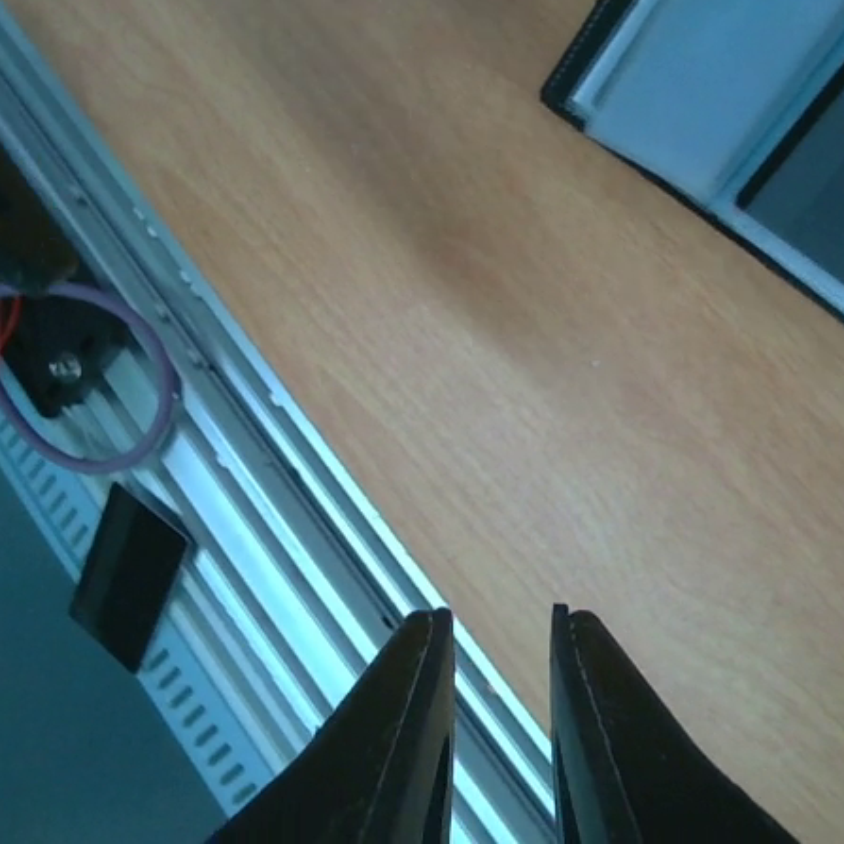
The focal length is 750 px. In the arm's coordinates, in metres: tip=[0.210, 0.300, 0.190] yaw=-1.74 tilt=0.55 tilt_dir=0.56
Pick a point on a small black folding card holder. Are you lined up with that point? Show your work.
Small black folding card holder: at (843, 118)
Where the gripper would land: (697, 459)
Gap right in the image ≈ 0.044 m
Gap up in the image ≈ 0.109 m
Image right, in the arm's axes = (cos(yaw), sin(yaw)) = (cos(-1.74), sin(-1.74)) = (-0.168, -0.986)
Image up, in the arm's axes = (-sin(yaw), cos(yaw)) = (0.986, -0.168)
Move = gap right × image right + gap up × image up = 0.044 × (-0.168, -0.986) + 0.109 × (0.986, -0.168) = (0.100, -0.062) m
Goal = tip + move = (0.210, 0.300) + (0.100, -0.062) = (0.310, 0.238) m
Length of the move = √(0.100² + (-0.062)²) = 0.118 m
Lined up (within 0.02 m)? 0.118 ≥ 0.02, so no
